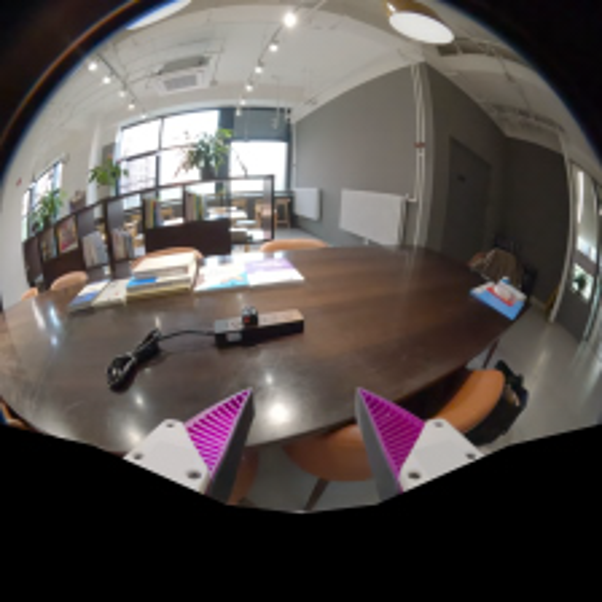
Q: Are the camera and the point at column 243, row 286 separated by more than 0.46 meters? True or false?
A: true
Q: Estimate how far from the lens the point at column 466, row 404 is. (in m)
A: Somewhere near 0.355 meters.
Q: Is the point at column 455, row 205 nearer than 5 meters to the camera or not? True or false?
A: true
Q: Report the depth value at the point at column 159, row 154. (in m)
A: Roughly 4.595 meters.
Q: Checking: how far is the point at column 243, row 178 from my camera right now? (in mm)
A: Close to 1852 millimeters.
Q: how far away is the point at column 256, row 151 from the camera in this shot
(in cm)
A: The camera is 563.9 centimeters from the point at column 256, row 151.
